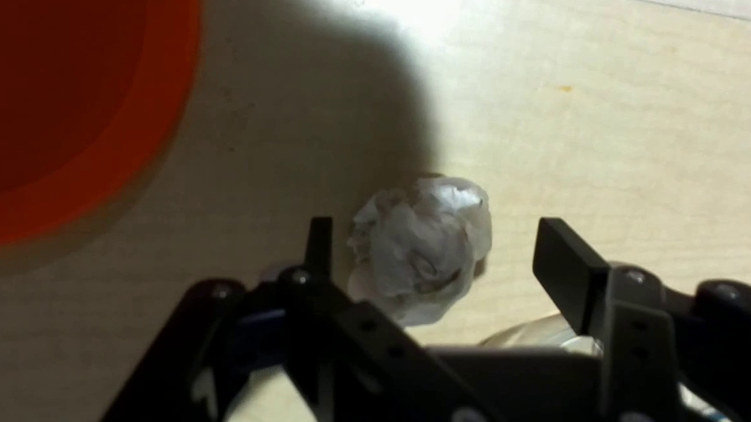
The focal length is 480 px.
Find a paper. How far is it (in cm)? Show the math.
Location: (423, 253)
Edges: (419, 178), (421, 325)
Apparent span = √((421 - 419)² + (325 - 178)²) = 147 px
Actual span ≈ 5.5 cm
Distance from the camera = focal length × actual span / apparent span = 480 × 5.5 / 147 = 18.0 cm
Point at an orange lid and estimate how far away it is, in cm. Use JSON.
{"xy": [48, 83], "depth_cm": 15.0}
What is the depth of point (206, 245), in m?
0.178
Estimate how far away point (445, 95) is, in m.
0.180
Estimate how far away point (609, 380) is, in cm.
7.7
